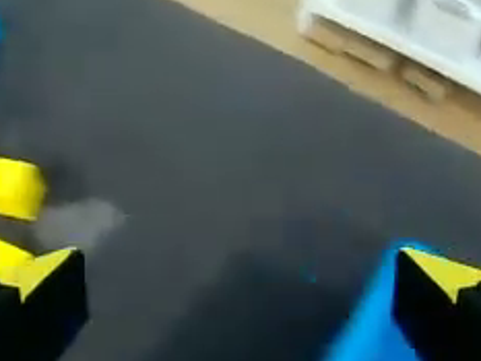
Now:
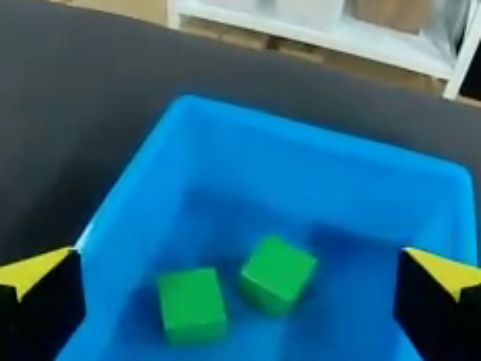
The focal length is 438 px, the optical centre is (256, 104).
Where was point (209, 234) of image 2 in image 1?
out of view
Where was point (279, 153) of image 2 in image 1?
hidden
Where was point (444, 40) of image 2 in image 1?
out of view
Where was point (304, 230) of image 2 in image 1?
out of view
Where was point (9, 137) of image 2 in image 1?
[161, 201]
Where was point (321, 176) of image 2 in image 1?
out of view
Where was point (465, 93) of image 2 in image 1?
out of view
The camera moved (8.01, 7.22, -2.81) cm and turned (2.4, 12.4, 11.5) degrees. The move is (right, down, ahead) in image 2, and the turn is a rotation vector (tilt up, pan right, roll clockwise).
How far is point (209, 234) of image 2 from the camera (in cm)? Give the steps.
Match in image 1: out of view, so can't triangulate
Estimated depth ≈ 25.3 cm
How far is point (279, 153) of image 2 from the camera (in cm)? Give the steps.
Match in image 1: hidden, so can't triangulate
Estimated depth ≈ 23.9 cm
